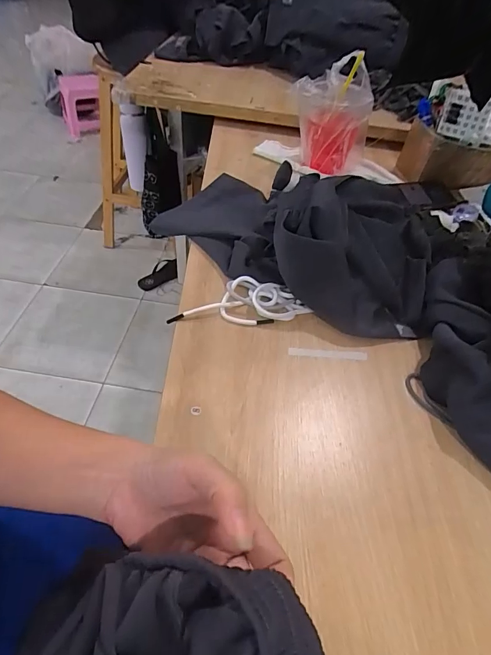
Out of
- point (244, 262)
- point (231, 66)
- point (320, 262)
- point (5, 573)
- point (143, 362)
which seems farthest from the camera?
point (143, 362)

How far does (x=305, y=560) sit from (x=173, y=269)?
4.839 ft

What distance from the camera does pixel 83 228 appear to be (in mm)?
1900

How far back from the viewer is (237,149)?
98.6 cm

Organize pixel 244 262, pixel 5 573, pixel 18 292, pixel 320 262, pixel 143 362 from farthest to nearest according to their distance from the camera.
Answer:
pixel 18 292
pixel 143 362
pixel 244 262
pixel 320 262
pixel 5 573

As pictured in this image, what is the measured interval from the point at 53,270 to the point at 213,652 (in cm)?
168.0

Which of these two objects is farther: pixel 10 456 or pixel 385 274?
pixel 385 274

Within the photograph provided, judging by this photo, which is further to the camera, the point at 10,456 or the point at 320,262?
the point at 320,262

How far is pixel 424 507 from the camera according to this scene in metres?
0.37

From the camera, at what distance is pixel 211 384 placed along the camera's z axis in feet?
1.47

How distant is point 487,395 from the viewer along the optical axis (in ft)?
1.29

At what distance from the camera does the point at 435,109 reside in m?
0.74

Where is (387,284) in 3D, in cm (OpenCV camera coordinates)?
(18.9, -5.8, 53.3)

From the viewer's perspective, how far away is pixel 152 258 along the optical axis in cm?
177.7

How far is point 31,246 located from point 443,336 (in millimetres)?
1732

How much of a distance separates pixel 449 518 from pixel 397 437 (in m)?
0.09

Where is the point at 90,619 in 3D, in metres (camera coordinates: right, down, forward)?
(-0.089, 0.168, 0.229)

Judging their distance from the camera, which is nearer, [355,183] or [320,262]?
[320,262]

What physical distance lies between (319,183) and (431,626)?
479 mm

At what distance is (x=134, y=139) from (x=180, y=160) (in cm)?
16.2

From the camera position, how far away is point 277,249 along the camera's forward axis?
1.688 ft

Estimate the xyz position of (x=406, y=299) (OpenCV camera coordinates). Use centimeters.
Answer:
(21.7, -3.7, 53.7)

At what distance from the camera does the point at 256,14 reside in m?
1.05
